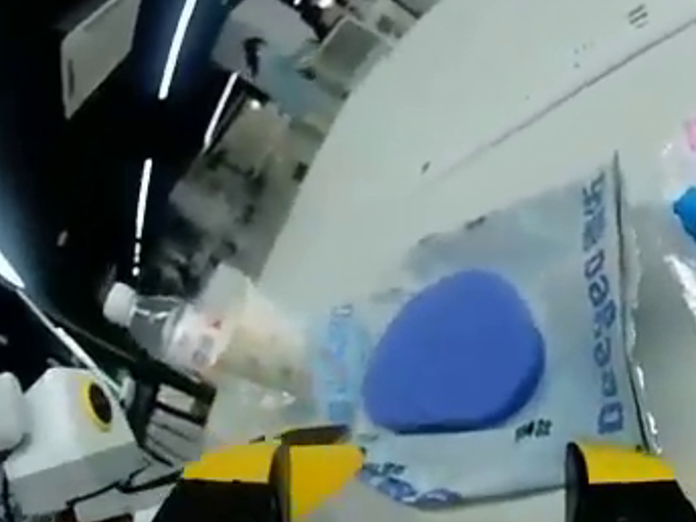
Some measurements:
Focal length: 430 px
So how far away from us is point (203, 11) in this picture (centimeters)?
435.8 cm
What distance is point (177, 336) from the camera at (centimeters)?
32.1 cm
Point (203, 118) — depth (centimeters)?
505.9 cm
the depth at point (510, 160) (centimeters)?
22.9 cm
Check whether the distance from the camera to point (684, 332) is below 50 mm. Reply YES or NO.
NO
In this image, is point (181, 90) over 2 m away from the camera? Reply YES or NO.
YES
